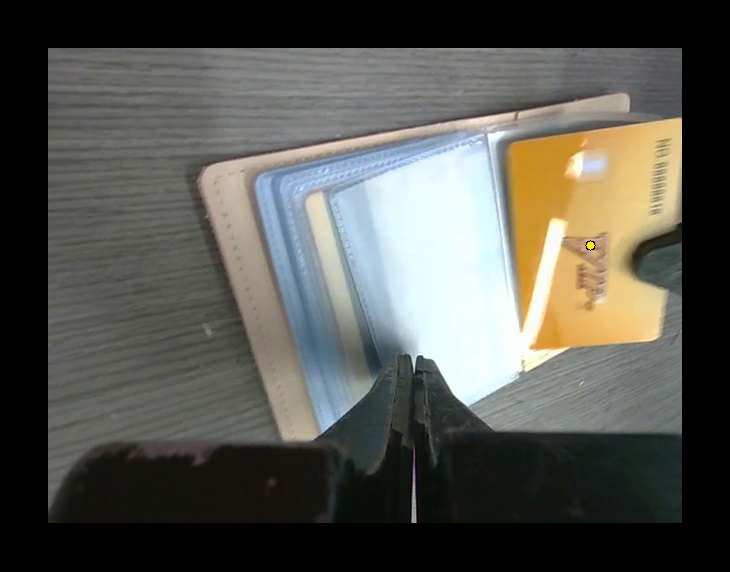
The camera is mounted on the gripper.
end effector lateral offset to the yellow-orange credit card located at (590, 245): 6.3 cm to the right.
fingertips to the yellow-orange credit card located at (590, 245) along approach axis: 3.8 cm.
